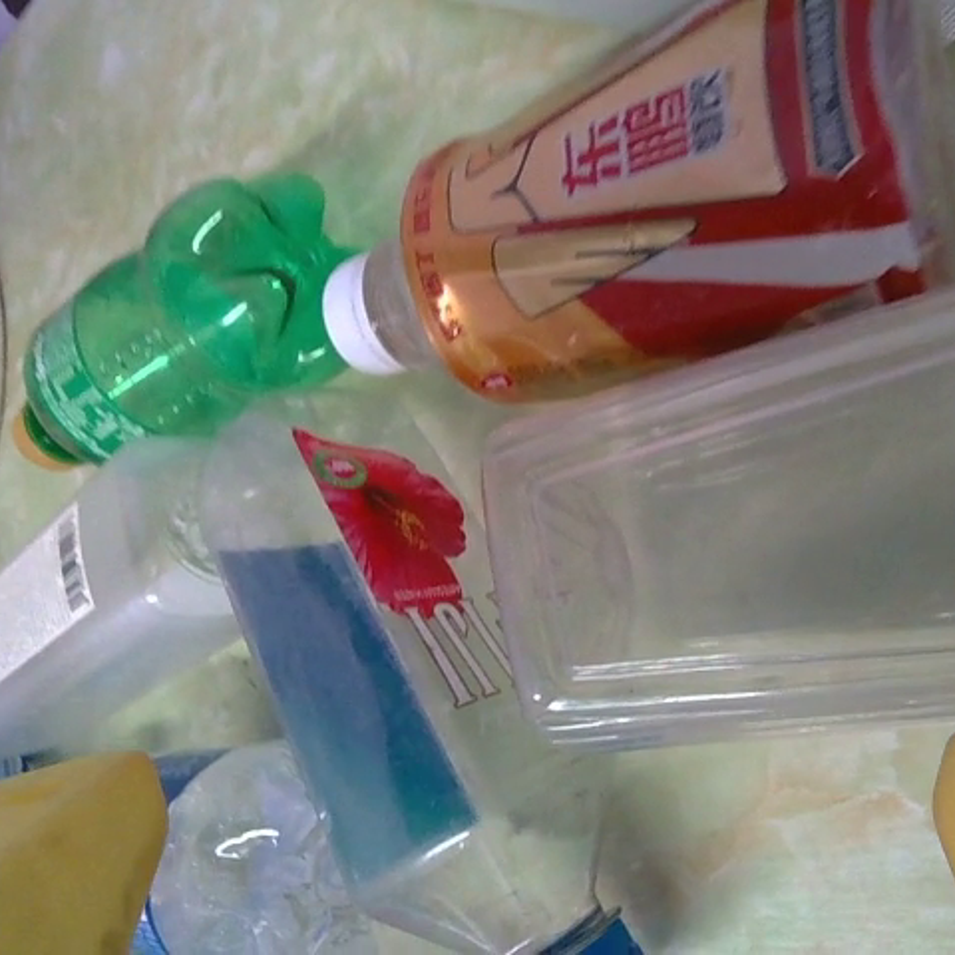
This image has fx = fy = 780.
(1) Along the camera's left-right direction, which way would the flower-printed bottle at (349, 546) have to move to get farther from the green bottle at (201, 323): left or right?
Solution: right
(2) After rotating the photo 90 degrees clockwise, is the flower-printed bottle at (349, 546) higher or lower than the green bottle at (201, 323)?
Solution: lower
